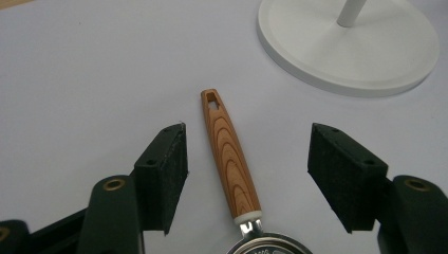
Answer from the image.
Prompt: How wide should I open the fingers to get around the wooden handle seen at (238, 187)? [mm]
Response: about 22 millimetres

Prompt: I'm wondering how far the wooden-handled measuring cup seen at (260, 242) is from the wooden handle seen at (238, 187). [mm]
Response: about 38 millimetres

